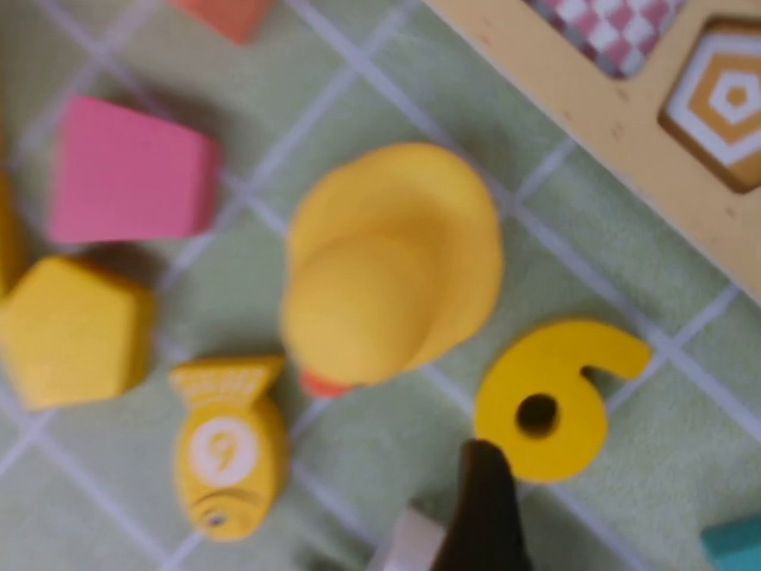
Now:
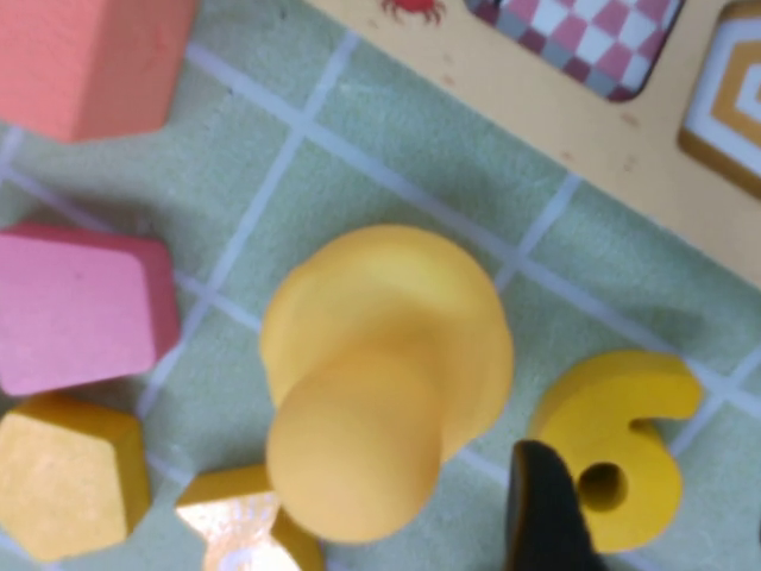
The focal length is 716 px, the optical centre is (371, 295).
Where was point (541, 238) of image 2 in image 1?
[537, 189]
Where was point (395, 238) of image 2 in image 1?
[418, 151]
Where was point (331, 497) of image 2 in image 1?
[329, 328]
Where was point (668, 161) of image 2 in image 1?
[650, 134]
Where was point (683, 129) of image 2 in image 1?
[663, 112]
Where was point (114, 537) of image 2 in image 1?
[107, 392]
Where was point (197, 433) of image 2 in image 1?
[206, 317]
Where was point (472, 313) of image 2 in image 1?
[472, 222]
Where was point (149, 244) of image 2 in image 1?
[207, 134]
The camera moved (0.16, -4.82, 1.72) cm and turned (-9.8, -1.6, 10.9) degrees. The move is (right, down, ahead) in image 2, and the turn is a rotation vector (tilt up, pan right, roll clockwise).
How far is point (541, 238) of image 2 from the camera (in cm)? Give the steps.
In image 1: (537, 189)
Lens distortion: small
Corrected for the turn = (537, 189) rotated by (9.8, 1.6, -10.9) degrees = (530, 25)
Disparity in y = 25 - 238 = -213 px
Pixels from centre = 25 - 295 = -270 px
Depth = (focal length · move down - pixels from centre · move ahead) / disparity = (716 · (-4.82) - (-270) · 1.72) / (-213) = (-3451.12 - (-464.4)) / (-213) = -2986.72 / (-213) = 14.0 cm
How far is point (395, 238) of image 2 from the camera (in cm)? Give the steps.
In image 1: (418, 151)
Lens distortion: small
Corrected for the turn = (418, 151) rotated by (9.8, 1.6, -10.9) degrees = (399, 9)
Disparity in y = 9 - 238 = -229 px
Pixels from centre = 9 - 295 = -286 px
Depth = (focal length · move down - pixels from centre · move ahead) / disparity = (716 · (-4.82) - (-286) · 1.72) / (-229) = (-3451.12 - (-491.92)) / (-229) = -2959.2 / (-229) = 12.9 cm
